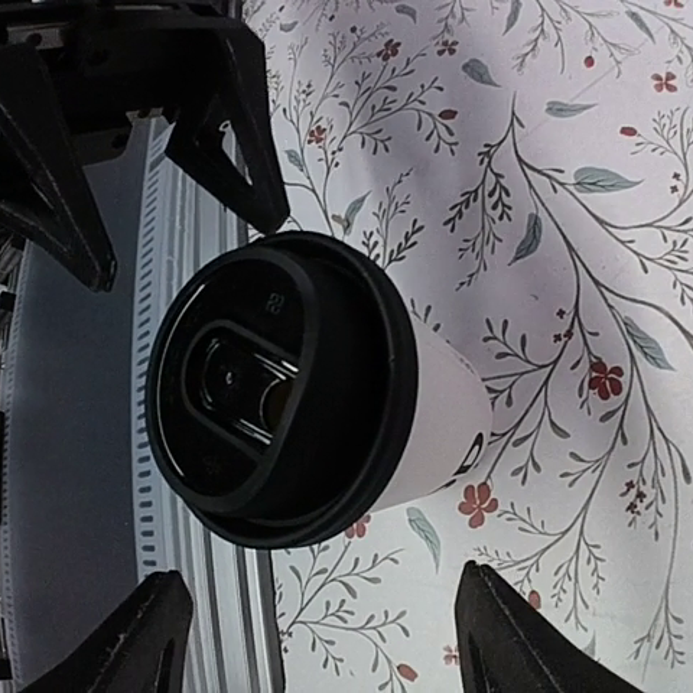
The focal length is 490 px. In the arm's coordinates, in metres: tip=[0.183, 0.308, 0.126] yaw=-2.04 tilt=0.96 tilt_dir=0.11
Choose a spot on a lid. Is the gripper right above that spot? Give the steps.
Lid: at (312, 468)
Spot straight below the gripper: (495, 537)
Gap right in the picture ≈ -0.004 m
Gap up in the picture ≈ 0.027 m
Picture right, in the arm's axes = (cos(yaw), sin(yaw)) = (cos(-2.04), sin(-2.04)) = (-0.452, -0.892)
Picture up, in the arm's axes = (-sin(yaw), cos(yaw)) = (0.892, -0.452)
Move = gap right × picture right + gap up × picture up = -0.004 × (-0.452, -0.892) + 0.027 × (0.892, -0.452) = (0.026, -0.009) m
Goal = tip + move = (0.183, 0.308) + (0.026, -0.009) = (0.209, 0.299) m
Length of the move = √(0.026² + (-0.009)²) = 0.028 m
Lined up (within 0.02 m)? 0.028 ≥ 0.02, so no
